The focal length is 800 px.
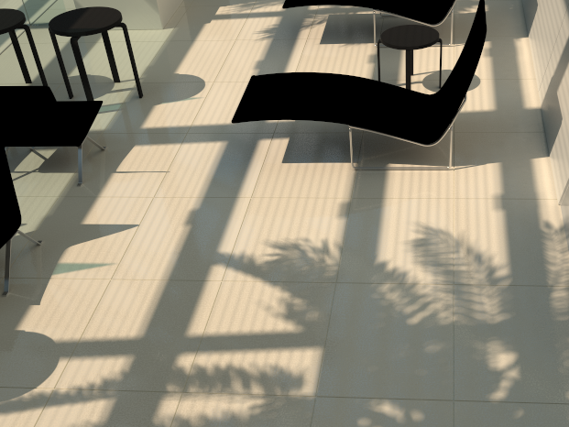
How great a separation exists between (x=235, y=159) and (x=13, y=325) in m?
2.54

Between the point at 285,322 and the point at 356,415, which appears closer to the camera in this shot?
the point at 356,415

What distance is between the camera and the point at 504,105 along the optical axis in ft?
25.3

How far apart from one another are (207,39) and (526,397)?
6500 mm

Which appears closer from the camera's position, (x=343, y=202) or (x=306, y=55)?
(x=343, y=202)

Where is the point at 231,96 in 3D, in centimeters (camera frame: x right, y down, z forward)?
(-51, -113, 843)

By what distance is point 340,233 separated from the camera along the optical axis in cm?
615

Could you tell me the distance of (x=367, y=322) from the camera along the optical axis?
205 inches

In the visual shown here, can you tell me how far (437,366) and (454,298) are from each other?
701 mm

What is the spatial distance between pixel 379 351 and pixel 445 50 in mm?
4867

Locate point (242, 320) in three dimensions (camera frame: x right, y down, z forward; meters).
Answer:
(-0.29, 0.71, 5.37)

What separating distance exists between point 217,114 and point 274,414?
4139 millimetres

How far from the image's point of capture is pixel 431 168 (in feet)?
22.3

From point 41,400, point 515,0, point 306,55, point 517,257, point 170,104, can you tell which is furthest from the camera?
point 515,0

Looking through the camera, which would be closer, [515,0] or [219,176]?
[219,176]

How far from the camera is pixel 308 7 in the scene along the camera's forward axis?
10415mm

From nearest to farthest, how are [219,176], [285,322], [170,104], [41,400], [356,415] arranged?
[356,415] < [41,400] < [285,322] < [219,176] < [170,104]

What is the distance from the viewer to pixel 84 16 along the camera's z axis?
833cm

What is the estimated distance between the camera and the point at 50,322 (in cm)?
556

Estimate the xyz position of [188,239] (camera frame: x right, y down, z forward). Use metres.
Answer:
(-0.73, 0.21, 6.28)

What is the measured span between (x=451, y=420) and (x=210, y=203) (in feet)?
9.96

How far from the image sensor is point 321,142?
742cm

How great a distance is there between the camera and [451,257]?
5743 millimetres
